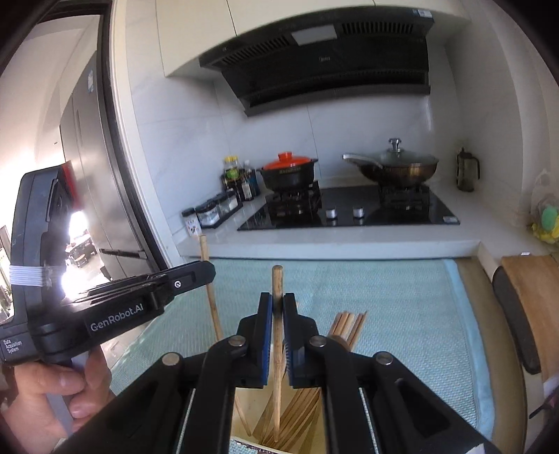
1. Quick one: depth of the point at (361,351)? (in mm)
Approximately 313 mm.
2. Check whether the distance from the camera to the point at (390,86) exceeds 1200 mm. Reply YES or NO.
NO.
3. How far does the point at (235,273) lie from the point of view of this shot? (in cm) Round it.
Maybe 62 cm.
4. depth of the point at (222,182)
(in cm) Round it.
106 cm from the camera.
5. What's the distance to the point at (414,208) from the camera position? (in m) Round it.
Roughly 0.60 m.
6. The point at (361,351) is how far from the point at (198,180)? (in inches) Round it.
My estimate is 35 in.
